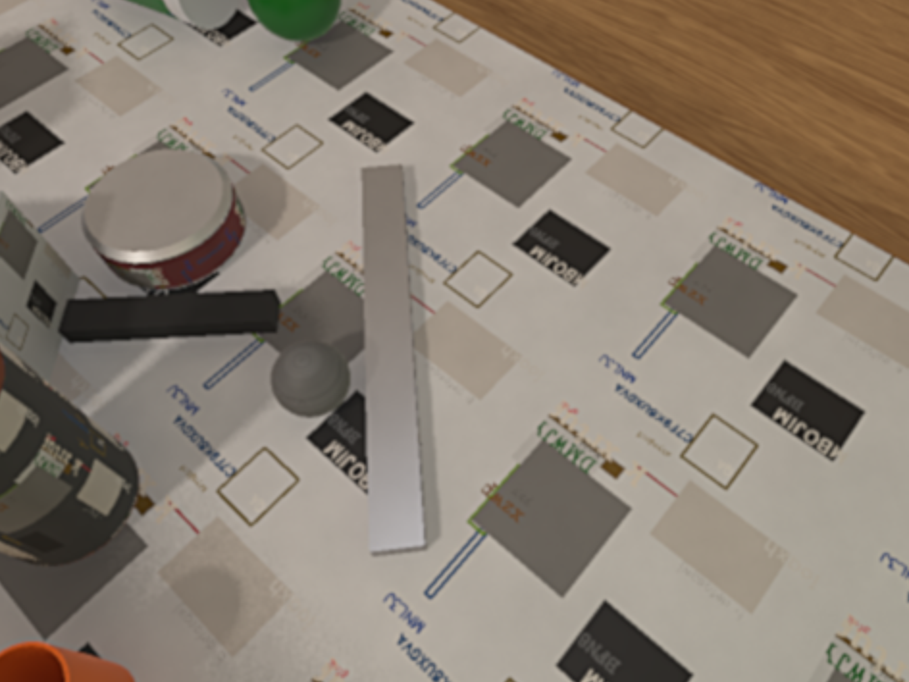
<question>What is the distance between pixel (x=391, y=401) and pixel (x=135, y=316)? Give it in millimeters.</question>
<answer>153</answer>
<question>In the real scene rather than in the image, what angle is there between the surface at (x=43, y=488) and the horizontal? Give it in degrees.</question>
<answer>90</answer>
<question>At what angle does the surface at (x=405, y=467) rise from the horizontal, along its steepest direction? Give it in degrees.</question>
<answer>0</answer>
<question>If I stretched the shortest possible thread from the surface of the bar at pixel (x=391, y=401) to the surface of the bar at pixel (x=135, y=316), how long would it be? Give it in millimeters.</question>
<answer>49</answer>
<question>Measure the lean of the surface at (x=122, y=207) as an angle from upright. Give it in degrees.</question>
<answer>90</answer>
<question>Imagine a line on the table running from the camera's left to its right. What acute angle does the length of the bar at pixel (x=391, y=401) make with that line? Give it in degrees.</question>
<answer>85</answer>
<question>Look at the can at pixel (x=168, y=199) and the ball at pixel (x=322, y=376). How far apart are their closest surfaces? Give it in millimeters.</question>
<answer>86</answer>
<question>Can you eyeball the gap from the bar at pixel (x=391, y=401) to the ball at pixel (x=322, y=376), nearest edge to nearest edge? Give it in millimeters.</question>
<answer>8</answer>
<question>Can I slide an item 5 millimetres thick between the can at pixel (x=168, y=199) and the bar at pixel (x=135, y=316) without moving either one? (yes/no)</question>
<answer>Yes</answer>
